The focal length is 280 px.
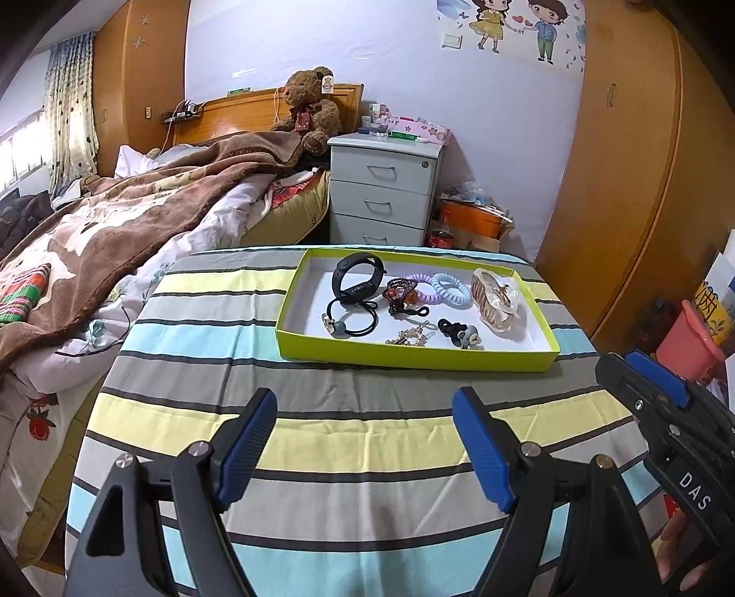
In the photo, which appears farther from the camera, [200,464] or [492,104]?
[492,104]

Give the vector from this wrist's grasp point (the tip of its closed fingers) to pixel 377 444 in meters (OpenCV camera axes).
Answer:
(0.011, 0.061, 0.066)

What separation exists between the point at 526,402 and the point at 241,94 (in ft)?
6.28

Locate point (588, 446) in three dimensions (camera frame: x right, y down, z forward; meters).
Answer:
(0.218, 0.125, 0.185)

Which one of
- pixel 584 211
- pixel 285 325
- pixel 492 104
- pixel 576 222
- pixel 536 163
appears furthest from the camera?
pixel 536 163

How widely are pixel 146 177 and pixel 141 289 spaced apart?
38.92 inches

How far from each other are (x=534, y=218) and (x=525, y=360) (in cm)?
133.8

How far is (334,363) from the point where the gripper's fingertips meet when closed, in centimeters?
12.4

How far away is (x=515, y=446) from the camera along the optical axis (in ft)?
0.24

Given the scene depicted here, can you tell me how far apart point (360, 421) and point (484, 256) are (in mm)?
345

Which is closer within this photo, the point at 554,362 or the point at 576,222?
the point at 554,362

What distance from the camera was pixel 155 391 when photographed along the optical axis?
0.20 meters

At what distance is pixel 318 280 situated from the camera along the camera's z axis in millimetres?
340

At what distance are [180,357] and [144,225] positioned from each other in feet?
2.02

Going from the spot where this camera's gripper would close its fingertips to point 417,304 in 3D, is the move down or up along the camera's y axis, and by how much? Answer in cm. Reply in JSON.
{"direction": "up", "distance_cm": 4.8}

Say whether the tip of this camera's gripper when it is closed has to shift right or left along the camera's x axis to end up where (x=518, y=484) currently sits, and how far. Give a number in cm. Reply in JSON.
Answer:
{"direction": "right", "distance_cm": 4.3}

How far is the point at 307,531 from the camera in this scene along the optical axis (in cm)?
14.3

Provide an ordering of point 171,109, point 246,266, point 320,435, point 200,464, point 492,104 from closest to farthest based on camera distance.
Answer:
1. point 200,464
2. point 320,435
3. point 246,266
4. point 492,104
5. point 171,109

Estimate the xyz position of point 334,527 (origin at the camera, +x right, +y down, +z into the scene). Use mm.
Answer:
(-19, 139, 147)

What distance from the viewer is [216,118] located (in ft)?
4.29

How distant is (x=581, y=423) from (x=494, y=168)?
1.32m

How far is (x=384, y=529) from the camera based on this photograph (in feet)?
0.48

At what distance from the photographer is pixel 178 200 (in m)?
0.72

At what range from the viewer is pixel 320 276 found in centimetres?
34.7

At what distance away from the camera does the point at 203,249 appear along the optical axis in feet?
1.73

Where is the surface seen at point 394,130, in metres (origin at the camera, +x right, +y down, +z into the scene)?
(0.136, -0.807, 1.033)

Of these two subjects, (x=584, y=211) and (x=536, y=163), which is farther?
(x=536, y=163)
